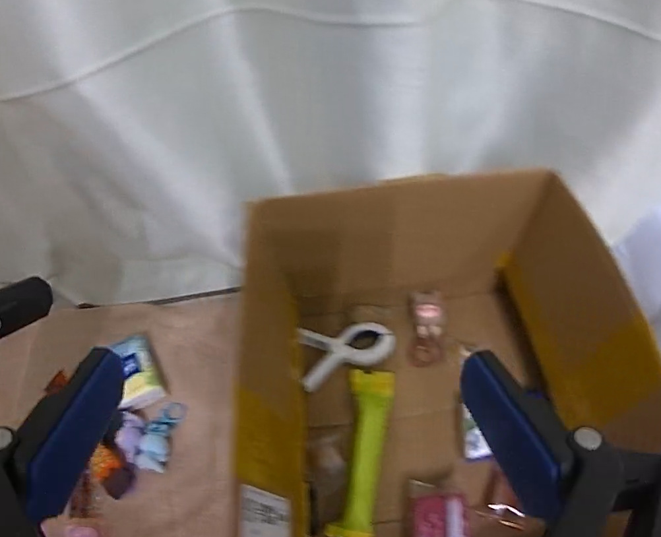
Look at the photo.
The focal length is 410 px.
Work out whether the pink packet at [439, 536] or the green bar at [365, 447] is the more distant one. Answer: Looks like the green bar.
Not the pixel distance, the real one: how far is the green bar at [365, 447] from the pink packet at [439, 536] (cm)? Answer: ~9.5 cm
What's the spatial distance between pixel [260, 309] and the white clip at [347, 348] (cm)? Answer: The distance is about 12.3 cm.
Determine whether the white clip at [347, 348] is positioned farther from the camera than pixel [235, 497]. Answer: yes
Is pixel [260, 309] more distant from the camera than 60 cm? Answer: no
